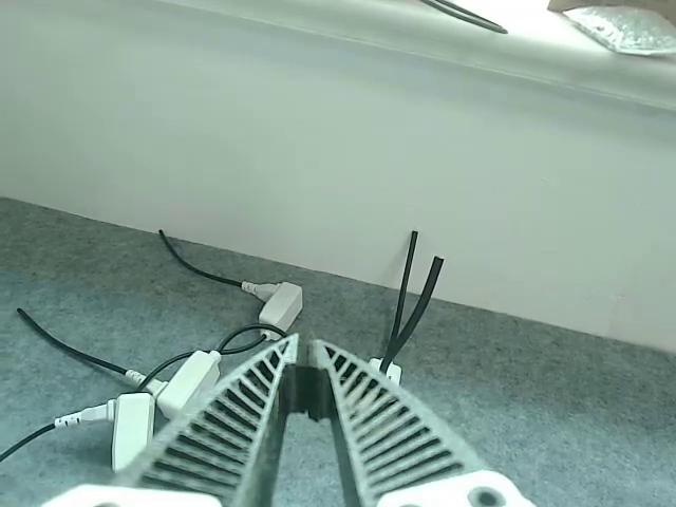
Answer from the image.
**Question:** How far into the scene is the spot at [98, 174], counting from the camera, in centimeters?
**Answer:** Roughly 47.4 cm.

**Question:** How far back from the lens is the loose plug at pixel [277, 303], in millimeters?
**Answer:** Roughly 427 mm.

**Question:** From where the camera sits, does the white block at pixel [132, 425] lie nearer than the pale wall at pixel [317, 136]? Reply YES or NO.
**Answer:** YES.

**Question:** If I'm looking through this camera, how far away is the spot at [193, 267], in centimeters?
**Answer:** Roughly 47.6 cm.

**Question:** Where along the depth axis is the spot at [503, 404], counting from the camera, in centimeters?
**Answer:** Roughly 40.7 cm.

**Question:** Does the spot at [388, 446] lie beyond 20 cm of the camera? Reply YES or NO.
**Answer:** NO.

